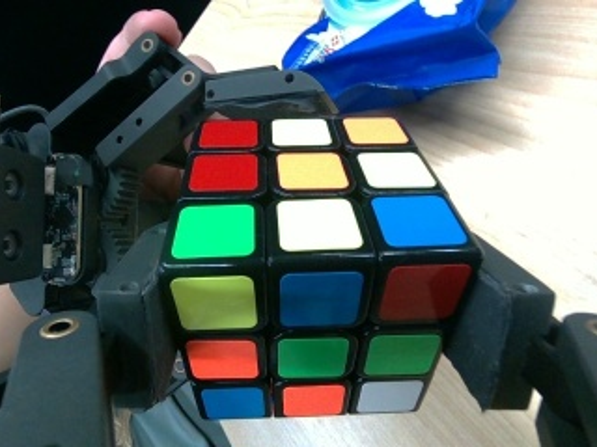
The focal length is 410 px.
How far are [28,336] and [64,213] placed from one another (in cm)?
9.8

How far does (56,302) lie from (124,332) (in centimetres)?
10.4

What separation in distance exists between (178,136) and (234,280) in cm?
10.1

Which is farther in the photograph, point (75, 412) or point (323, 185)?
point (323, 185)

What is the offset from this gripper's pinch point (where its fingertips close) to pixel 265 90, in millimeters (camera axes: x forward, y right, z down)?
(18, -12, -50)

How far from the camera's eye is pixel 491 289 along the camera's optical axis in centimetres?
7.4

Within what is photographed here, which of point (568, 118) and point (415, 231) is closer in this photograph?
point (415, 231)

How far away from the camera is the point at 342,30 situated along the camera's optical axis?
23.2cm

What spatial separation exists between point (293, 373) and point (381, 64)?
164 mm

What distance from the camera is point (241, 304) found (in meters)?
0.074

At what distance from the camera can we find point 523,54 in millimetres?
208

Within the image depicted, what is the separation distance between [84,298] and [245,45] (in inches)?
11.91

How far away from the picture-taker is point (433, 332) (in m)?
0.086

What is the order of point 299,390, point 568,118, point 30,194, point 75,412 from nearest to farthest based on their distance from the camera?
point 75,412 → point 299,390 → point 30,194 → point 568,118

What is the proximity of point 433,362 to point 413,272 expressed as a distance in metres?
0.028

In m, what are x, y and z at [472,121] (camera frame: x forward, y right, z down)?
(0.210, 0.088, -0.051)

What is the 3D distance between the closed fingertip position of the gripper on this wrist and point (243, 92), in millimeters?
57

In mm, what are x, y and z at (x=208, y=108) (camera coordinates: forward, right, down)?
(150, -34, -43)

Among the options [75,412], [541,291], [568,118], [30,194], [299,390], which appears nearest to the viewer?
[75,412]

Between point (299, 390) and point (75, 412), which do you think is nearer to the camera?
point (75, 412)

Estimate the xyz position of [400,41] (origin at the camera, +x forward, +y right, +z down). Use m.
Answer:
(0.188, 0.046, -0.083)

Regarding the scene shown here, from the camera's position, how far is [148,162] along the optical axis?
157 mm

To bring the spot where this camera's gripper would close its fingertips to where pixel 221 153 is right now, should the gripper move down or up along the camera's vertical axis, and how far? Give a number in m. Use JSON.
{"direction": "up", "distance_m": 0.023}

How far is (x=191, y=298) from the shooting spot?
0.237ft

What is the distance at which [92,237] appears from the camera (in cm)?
14.6

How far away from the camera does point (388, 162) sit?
93 mm

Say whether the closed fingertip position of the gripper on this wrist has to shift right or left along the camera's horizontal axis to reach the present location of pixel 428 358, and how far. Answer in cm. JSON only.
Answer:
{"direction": "right", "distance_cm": 2.7}
